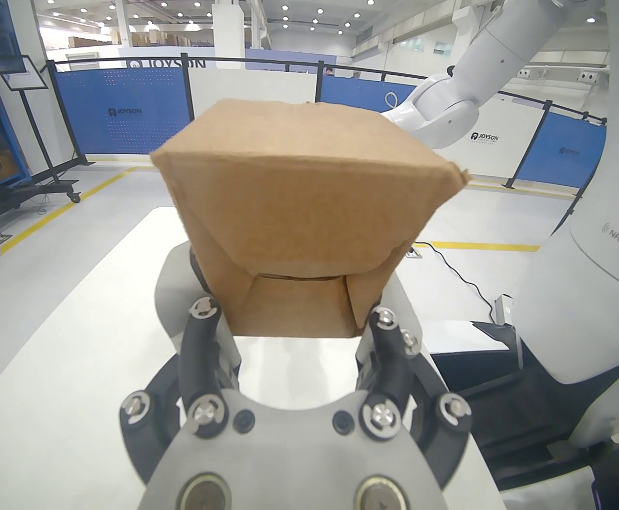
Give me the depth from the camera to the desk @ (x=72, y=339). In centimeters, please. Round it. 31 cm
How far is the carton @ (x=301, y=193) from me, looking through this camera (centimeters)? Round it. 6 cm
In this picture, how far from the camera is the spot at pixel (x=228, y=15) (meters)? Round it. 3.01 m
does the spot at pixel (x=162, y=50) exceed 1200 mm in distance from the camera yes
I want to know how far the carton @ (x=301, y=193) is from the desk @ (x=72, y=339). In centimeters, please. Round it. 43 cm
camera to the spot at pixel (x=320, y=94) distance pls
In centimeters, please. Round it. 254 cm
